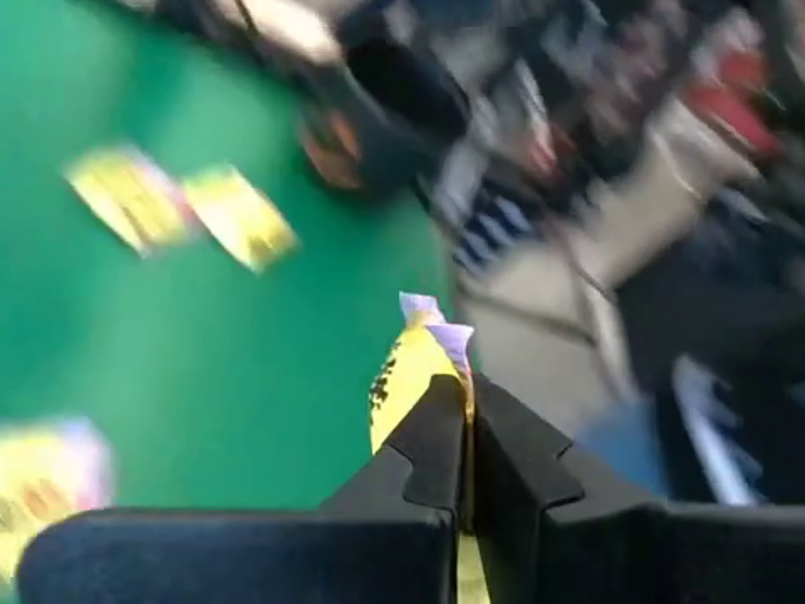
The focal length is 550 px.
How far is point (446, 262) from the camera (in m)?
0.656
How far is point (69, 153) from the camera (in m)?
0.449
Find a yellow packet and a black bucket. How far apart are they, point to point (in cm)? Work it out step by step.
Yellow packet: pixel (238, 215), depth ≈ 51.1 cm
Black bucket: pixel (388, 143), depth ≈ 50.4 cm
Offset across the image ≈ 15.5 cm
Depth offset = 51.1 - 50.4 = 0.7 cm
Distance = √(offset across the image² + depth offset²) = √(15.5² + 0.7²) = 15.5 cm
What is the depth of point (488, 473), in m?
0.081
